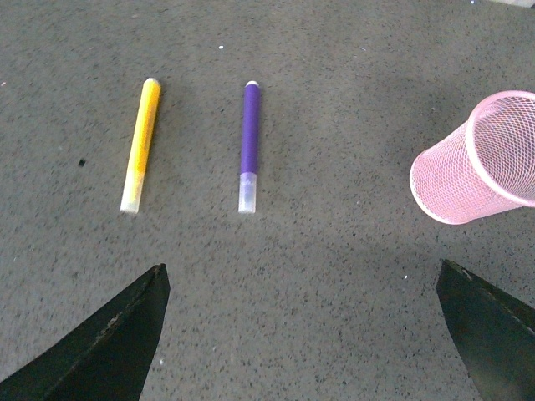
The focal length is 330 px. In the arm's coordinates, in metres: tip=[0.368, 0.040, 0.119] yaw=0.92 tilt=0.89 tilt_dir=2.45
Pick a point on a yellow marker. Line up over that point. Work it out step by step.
Yellow marker: pixel (140, 144)
Where the gripper would land: (260, 312)
Offset right in the picture ≈ -0.114 m
Offset up in the picture ≈ 0.142 m
Picture right, in the arm's axes = (cos(yaw), sin(yaw)) = (cos(0.92), sin(0.92)) = (0.606, 0.796)
Picture up, in the arm's axes = (-sin(yaw), cos(yaw)) = (-0.796, 0.606)
Move = offset right × picture right + offset up × picture up = -0.114 × (0.606, 0.796) + 0.142 × (-0.796, 0.606) = (-0.182, -0.005) m
Target = tip + move = (0.368, 0.040) + (-0.182, -0.005) = (0.186, 0.035) m
Length of the move = √((-0.182)² + (-0.005)²) = 0.182 m
Lined up already (within 0.02 m)? 0.182 ≥ 0.02, so no
